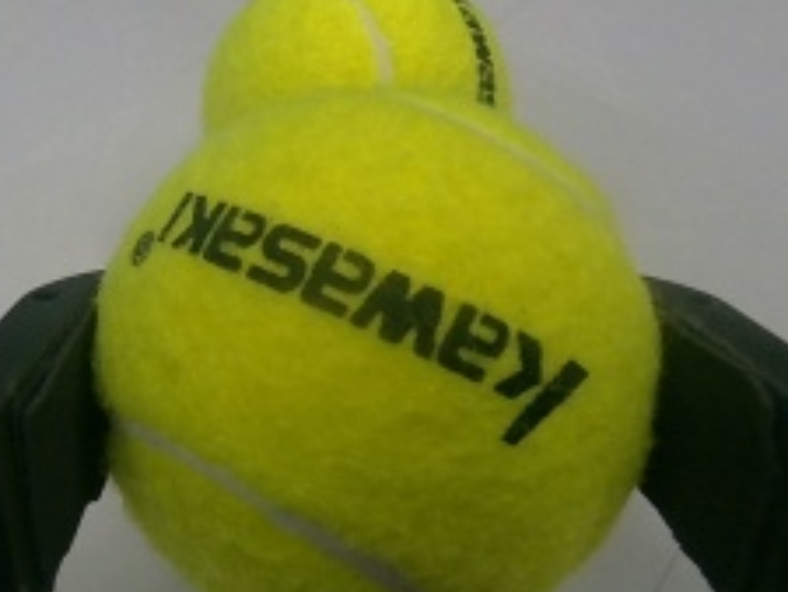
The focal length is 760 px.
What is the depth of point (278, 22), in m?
0.14
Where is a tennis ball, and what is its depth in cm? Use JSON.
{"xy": [376, 334], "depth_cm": 5.8}
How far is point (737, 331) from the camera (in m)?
0.08
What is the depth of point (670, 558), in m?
0.14
